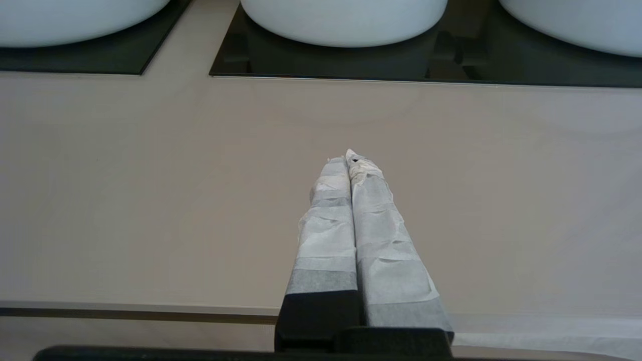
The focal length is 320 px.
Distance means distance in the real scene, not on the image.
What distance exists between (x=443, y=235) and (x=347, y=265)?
7.46 inches

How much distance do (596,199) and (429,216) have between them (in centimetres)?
14.4

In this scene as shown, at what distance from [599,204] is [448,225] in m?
0.131

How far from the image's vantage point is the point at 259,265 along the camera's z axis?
23.5 cm

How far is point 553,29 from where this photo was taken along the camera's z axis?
401 millimetres

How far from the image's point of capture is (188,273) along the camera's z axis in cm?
23.2

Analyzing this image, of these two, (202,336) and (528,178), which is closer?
(202,336)

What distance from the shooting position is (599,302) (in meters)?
0.217

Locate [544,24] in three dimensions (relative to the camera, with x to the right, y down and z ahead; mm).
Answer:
(282, -199, 405)

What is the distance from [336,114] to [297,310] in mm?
278

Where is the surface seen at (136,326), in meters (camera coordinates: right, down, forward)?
(-0.125, 0.097, 0.214)

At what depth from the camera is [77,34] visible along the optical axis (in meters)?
0.403

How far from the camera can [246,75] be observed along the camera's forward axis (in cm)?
36.9

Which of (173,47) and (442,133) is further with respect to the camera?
(173,47)

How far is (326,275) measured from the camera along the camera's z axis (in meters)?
0.079

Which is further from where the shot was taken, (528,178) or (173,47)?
(173,47)

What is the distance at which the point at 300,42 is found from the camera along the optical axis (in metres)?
0.408
